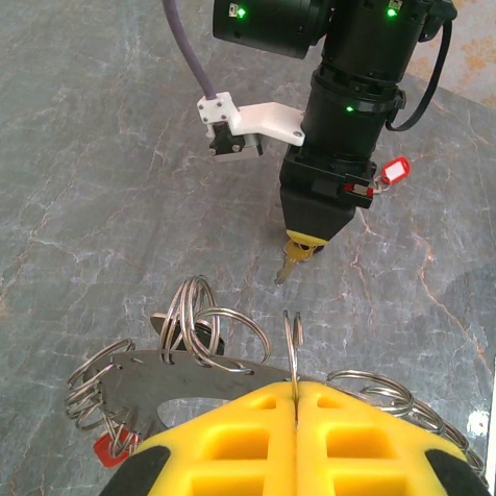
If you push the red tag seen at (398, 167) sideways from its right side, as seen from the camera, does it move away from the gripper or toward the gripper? toward the gripper
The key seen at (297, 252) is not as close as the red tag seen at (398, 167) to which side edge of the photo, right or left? right
